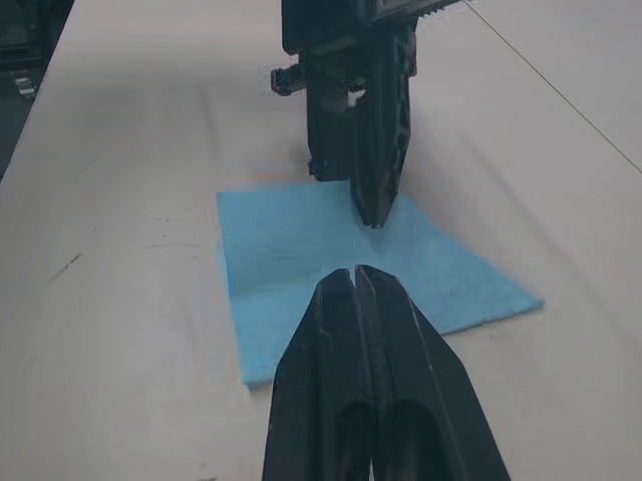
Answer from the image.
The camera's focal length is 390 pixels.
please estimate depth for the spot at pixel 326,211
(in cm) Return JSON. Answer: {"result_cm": 19.4}
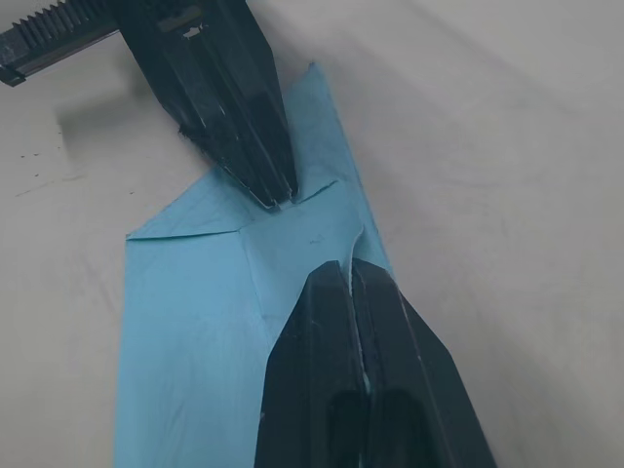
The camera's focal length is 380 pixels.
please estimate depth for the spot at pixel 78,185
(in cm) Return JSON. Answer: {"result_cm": 12.8}
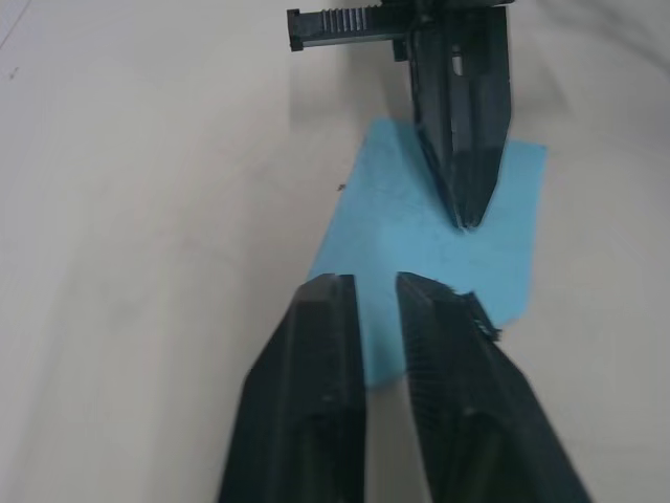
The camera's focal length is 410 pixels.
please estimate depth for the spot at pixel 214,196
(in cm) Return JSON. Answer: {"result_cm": 18.6}
